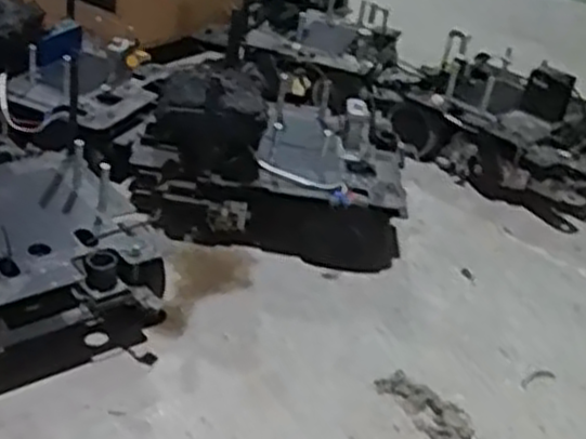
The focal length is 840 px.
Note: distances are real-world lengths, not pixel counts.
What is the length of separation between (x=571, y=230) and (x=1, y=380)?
1.394 meters

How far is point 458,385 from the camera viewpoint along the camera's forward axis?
1533 millimetres

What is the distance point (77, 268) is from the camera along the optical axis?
140.2 cm

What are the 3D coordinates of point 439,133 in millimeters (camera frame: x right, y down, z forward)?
(381, -229, 2261)

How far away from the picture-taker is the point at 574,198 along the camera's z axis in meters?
2.119

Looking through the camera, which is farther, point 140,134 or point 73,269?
point 140,134

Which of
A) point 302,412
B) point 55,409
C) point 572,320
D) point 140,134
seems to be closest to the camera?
point 55,409

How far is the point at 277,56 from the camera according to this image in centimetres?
263.2

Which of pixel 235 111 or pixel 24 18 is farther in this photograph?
pixel 24 18

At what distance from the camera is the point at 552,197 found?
83.67 inches

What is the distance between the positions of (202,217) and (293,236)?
0.649ft

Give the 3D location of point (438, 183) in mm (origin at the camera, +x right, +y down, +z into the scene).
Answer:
(371, -96, 2231)

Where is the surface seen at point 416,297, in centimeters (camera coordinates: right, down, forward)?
(24.5, 15.6, 174.7)

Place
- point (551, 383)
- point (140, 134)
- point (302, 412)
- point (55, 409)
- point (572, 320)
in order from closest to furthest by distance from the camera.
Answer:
point (55, 409)
point (302, 412)
point (551, 383)
point (572, 320)
point (140, 134)

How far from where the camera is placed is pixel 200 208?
1.789 metres

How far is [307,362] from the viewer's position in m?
1.524

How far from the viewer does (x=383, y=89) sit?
2.569 metres

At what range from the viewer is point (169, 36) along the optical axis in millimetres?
2813

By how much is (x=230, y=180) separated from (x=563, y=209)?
2.848ft

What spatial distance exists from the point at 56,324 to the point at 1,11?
1.059 metres

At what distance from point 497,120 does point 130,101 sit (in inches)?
36.34

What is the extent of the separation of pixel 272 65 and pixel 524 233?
0.981m
